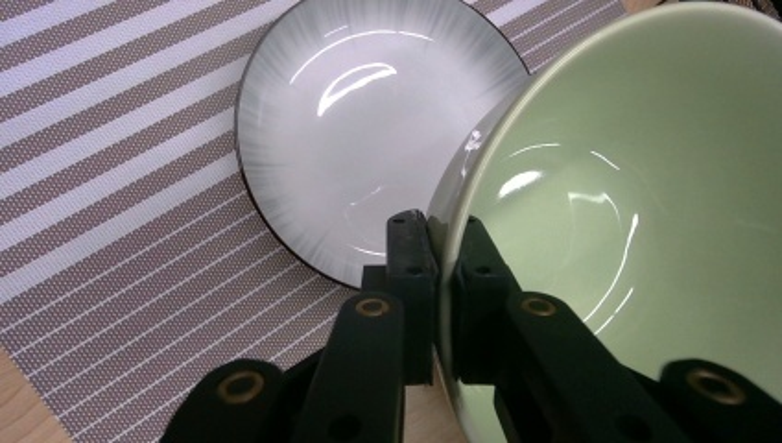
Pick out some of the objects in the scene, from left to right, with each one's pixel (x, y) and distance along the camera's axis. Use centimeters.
striped placemat: [137, 259], 21.6 cm
white plate: [351, 115], 24.4 cm

